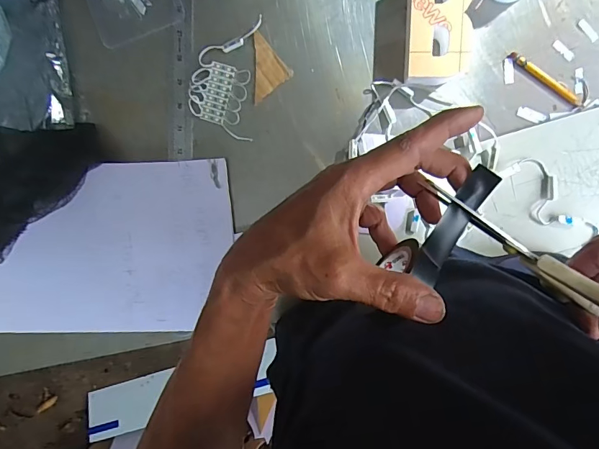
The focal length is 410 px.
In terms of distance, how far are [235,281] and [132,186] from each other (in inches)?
11.34

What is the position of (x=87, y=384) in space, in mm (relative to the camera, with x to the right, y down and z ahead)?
(-701, 532, 1412)

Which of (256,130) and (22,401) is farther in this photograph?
(22,401)

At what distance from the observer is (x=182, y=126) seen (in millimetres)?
473

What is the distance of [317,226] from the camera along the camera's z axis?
23.3 cm

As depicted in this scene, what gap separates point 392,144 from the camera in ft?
0.768

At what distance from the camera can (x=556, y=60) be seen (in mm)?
410

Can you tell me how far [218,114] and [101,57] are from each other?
14.6 cm

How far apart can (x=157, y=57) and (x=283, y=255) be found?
34.4 cm

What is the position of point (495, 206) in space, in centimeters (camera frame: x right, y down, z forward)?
(21.3, -2.0, 43.4)

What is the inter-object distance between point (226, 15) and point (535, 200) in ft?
1.273

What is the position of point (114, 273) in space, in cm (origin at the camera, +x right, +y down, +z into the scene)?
(-21.7, 5.8, 49.9)

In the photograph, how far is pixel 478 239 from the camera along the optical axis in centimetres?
43.8

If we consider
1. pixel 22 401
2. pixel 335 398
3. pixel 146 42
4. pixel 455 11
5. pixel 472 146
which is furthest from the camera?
pixel 22 401

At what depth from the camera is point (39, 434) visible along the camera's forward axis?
1.488 m

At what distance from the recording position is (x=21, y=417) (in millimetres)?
1468

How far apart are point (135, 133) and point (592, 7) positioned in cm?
50.2

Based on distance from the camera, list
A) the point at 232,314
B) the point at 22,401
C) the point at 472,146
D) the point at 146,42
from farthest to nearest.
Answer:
the point at 22,401 → the point at 146,42 → the point at 472,146 → the point at 232,314

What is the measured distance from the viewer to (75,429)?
1449 millimetres

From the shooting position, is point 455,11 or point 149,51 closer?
point 455,11

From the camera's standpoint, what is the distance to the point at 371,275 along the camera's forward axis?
22.9cm

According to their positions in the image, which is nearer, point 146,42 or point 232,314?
point 232,314

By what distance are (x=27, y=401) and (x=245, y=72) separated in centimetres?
152.0
